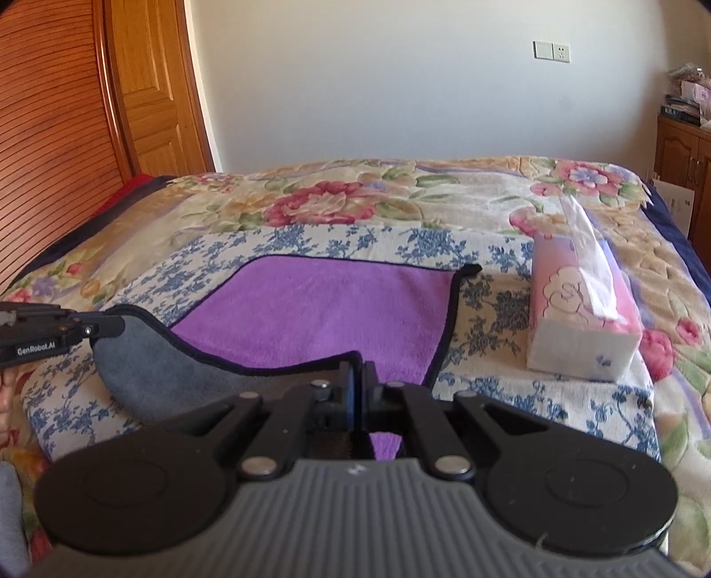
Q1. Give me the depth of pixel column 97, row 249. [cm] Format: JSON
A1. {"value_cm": 60.8}

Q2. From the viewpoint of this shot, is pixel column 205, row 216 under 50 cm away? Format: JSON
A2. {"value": false}

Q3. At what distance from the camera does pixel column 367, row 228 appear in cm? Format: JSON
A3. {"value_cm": 48.0}

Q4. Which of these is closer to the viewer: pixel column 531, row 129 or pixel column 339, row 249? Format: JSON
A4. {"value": "pixel column 339, row 249"}

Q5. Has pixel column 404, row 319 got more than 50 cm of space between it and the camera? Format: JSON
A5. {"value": false}

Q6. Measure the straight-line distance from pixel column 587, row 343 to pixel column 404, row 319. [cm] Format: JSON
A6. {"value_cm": 16.4}

